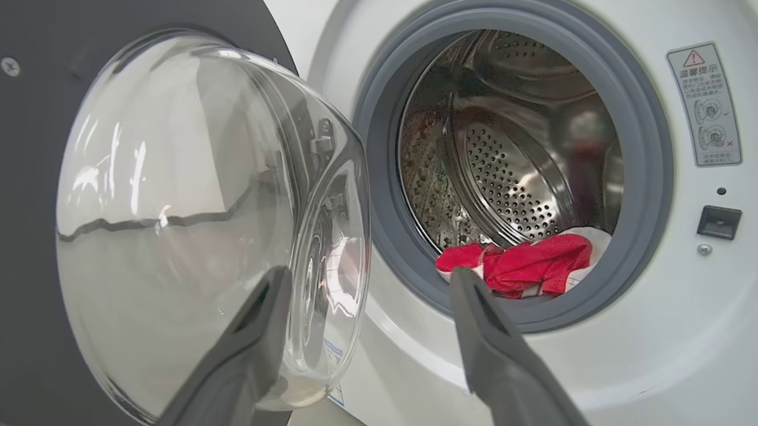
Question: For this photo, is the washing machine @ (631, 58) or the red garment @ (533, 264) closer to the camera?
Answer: The washing machine.

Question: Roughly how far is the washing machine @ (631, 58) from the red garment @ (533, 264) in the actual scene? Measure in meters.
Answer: Approx. 0.222 metres.

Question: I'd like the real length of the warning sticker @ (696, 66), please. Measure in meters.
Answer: Approx. 0.079 metres.

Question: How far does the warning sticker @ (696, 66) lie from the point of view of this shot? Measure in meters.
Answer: Approx. 0.248 metres.

